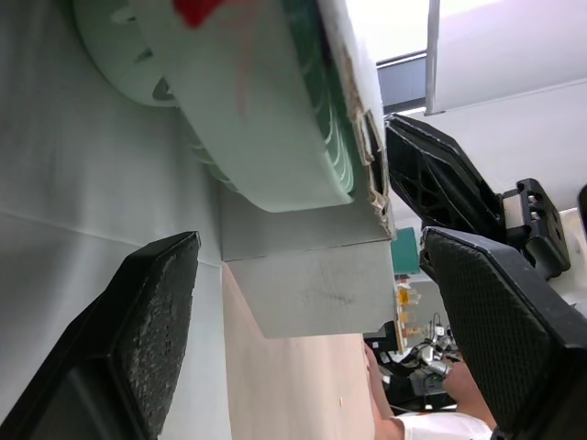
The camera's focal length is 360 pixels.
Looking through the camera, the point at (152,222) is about 0.119 m away.
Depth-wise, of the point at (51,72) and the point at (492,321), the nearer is the point at (492,321).
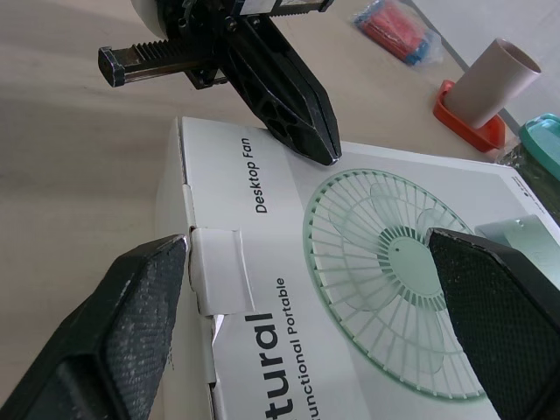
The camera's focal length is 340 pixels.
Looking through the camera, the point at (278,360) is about 0.104 m away.
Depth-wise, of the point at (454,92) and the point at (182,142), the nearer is the point at (182,142).
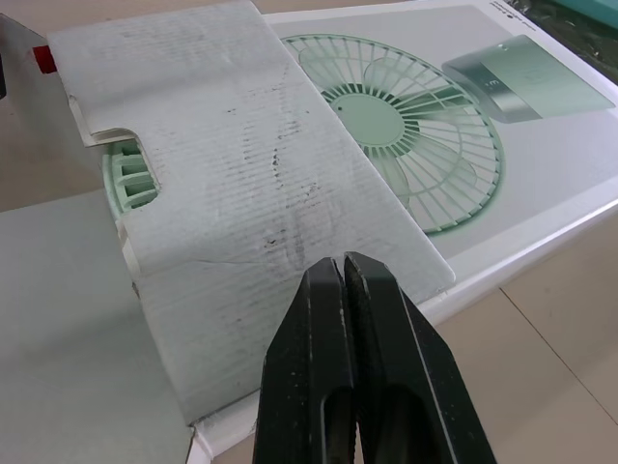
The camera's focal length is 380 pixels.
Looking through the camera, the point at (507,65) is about 0.191 m away.
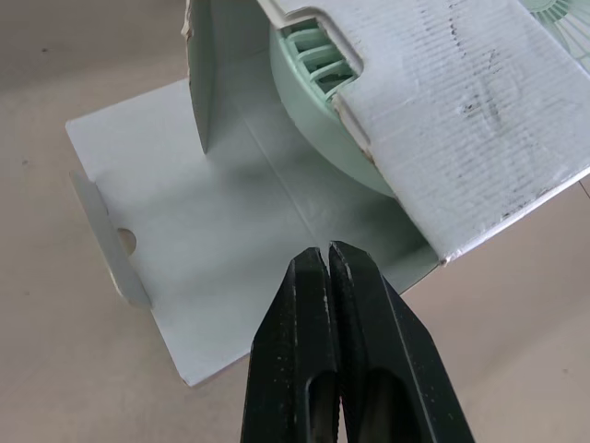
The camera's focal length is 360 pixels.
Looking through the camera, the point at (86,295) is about 0.162 m away.
